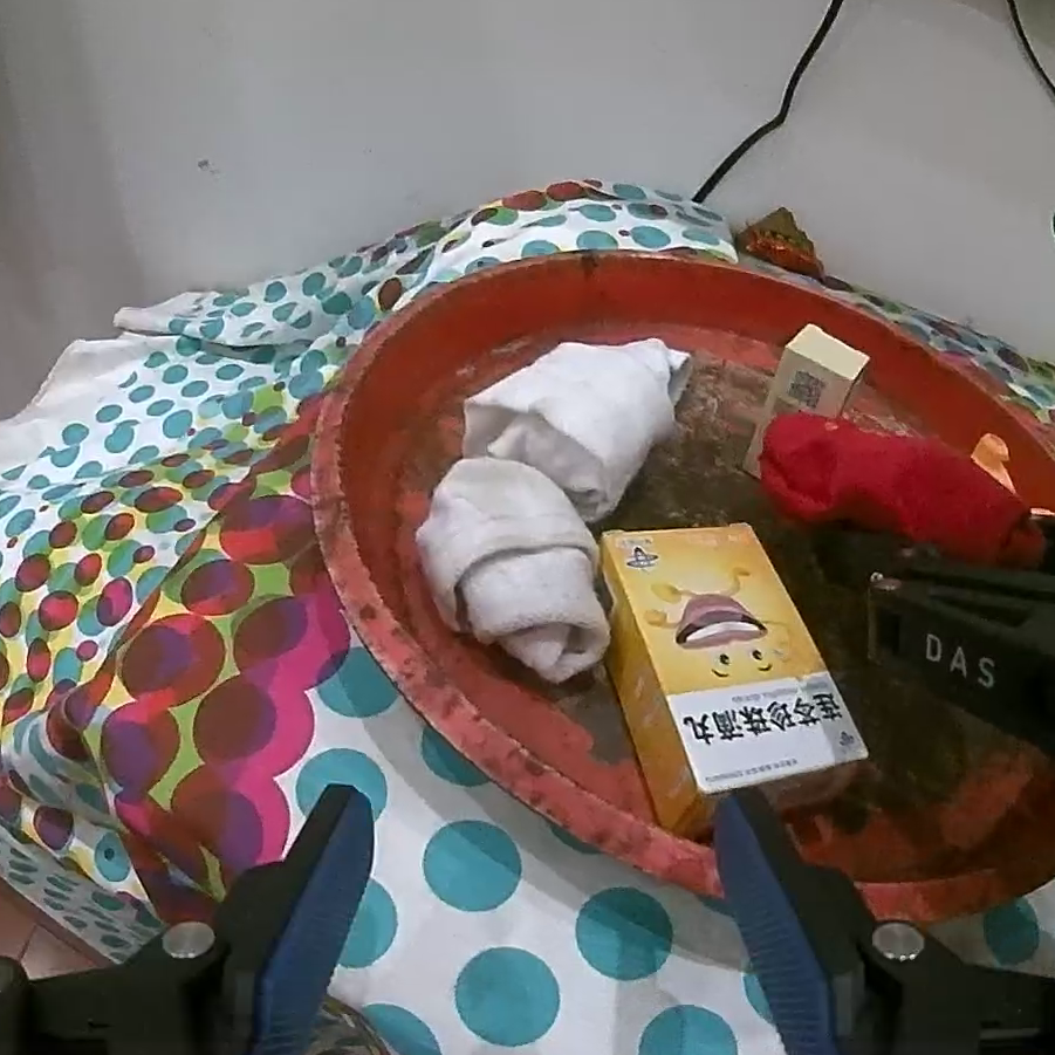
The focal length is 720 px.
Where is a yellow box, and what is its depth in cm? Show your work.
Pixel: (718, 651)
Endpoints: (617, 699), (804, 623)
Size in pixels = √((804 − 617)² + (699 − 623)²) = 202 px
Physical size ≈ 5.7 cm
Distance = focal length × physical size / size in pixels = 720 × 5.7 / 202 = 20.3 cm
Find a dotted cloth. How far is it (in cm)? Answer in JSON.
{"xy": [108, 617], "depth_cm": 32.0}
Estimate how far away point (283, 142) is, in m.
0.491
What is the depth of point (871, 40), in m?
0.323
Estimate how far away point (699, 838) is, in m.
0.176
